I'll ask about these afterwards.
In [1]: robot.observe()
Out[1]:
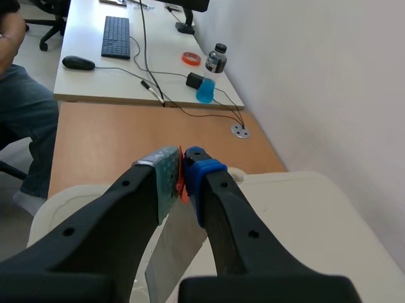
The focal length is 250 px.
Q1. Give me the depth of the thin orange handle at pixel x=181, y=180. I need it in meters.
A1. 0.126

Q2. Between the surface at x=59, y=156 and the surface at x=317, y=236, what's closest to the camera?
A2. surface at x=317, y=236

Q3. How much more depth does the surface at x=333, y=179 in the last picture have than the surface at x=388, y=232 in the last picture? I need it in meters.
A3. 0.128

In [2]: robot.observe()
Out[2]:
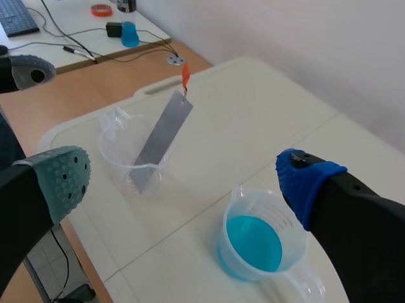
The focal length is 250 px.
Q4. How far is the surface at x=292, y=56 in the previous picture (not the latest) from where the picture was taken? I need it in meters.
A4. 0.798

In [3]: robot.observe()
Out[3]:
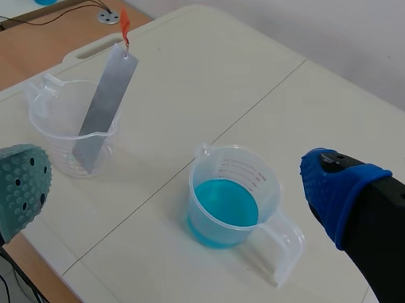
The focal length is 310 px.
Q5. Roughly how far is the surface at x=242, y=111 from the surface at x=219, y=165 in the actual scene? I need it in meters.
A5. 0.165

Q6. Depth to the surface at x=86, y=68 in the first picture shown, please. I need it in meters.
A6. 0.881

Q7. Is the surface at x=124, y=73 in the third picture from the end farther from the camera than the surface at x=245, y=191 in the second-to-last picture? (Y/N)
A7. Y

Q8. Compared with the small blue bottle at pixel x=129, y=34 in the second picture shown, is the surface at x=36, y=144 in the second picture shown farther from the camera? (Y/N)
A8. N

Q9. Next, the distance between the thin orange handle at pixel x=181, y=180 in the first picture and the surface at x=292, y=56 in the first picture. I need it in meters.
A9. 0.801

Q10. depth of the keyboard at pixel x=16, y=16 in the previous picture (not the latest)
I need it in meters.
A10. 0.999

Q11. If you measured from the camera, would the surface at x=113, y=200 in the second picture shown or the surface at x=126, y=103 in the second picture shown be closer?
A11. surface at x=113, y=200 in the second picture shown

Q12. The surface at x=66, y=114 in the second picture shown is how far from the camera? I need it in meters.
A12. 0.730

